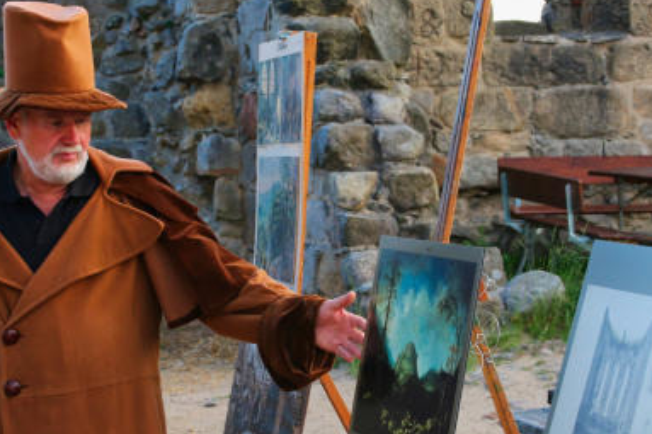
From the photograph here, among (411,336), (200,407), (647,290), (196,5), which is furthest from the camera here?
(196,5)

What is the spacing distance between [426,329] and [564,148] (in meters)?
6.48

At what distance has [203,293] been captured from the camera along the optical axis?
2.86m

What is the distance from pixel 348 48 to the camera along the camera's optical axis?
763cm

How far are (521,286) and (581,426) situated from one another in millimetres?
5633

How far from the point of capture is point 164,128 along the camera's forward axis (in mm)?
9051

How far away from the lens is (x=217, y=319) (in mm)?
2878

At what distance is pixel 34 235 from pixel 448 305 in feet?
3.03

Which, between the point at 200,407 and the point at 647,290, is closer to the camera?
the point at 647,290

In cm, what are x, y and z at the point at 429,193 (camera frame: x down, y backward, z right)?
(-14, -764, 62)

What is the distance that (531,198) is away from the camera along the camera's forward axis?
315 inches

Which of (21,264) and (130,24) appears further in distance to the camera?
(130,24)

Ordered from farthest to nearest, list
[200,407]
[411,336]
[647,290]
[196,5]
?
[196,5] > [200,407] > [411,336] > [647,290]

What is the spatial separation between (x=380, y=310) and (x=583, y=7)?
7.09 metres

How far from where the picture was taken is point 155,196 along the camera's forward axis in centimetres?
287

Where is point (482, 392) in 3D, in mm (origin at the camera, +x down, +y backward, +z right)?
(956, -6965, 853)

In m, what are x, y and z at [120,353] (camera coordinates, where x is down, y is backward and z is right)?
(0.30, -2.76, -0.45)

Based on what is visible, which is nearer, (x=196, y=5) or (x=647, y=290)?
(x=647, y=290)

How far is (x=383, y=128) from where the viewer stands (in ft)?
25.0

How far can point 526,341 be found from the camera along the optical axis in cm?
742

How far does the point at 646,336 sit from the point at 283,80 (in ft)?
5.50

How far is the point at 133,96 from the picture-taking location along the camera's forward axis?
9.53m

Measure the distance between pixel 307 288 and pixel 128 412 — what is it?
5.14 meters
